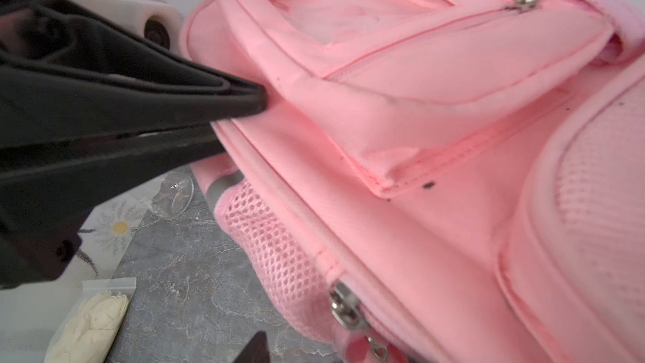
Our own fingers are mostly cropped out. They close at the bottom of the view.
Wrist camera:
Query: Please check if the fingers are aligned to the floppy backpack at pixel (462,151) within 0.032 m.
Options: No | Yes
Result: No
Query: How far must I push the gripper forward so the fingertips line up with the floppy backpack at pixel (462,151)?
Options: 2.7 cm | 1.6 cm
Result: 2.7 cm
